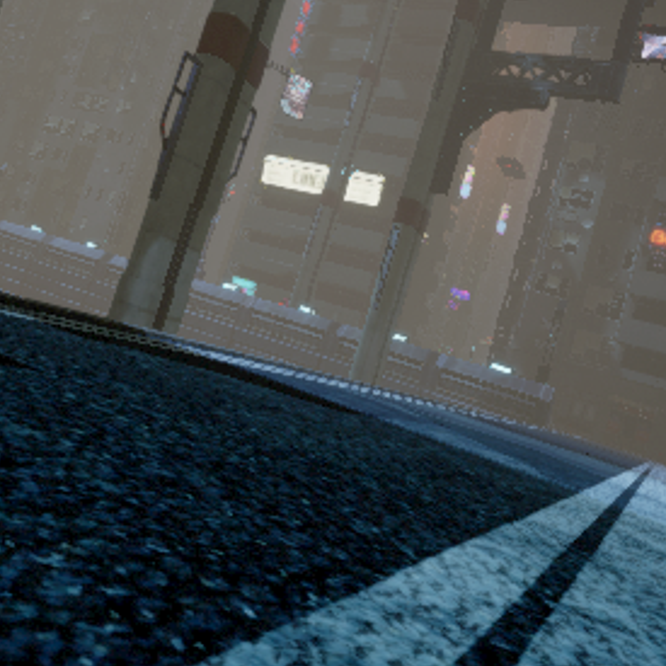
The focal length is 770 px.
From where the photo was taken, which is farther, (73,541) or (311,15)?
(311,15)

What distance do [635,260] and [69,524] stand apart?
181ft

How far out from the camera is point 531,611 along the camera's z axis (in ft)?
5.65

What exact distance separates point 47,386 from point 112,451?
66 cm

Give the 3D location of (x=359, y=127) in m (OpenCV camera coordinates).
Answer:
(1.58, -13.82, 50.81)

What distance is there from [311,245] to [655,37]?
24.3 m

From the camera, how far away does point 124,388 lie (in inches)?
111

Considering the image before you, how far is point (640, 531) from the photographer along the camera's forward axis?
4161 mm

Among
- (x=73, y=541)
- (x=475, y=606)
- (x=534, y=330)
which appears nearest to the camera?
(x=73, y=541)

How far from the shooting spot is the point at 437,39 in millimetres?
59645

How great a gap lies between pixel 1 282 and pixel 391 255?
36.1 metres

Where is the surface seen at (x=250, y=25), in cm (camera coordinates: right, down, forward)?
(-203, -751, 1790)

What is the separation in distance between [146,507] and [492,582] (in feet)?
2.71

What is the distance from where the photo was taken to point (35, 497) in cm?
124

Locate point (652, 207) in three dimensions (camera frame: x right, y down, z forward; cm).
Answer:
(2016, -854, 5286)

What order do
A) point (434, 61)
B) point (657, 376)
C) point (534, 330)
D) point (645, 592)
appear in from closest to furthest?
point (645, 592) < point (657, 376) < point (534, 330) < point (434, 61)

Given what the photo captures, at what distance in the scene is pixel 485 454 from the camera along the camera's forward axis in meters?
5.96

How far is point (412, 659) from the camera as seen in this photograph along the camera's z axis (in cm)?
118

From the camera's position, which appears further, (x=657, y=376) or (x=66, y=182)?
(x=66, y=182)

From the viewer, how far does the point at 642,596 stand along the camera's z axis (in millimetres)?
2357

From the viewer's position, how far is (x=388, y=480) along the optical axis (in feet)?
9.39

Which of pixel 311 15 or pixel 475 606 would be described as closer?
pixel 475 606

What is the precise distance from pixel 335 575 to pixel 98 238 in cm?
7301
